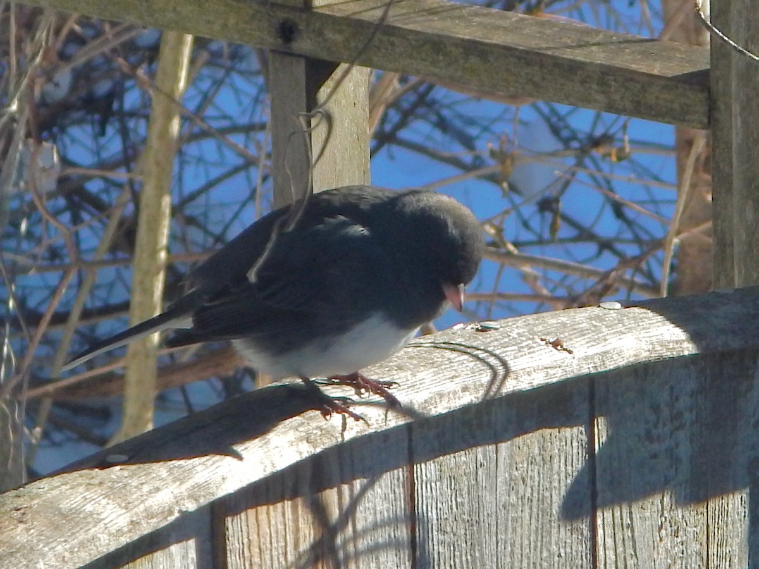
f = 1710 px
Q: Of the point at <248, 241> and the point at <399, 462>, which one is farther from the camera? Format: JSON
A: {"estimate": "point at <248, 241>"}
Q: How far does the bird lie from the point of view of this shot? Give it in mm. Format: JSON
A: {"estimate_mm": 533}
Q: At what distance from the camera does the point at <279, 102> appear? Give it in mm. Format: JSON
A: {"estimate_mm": 549}
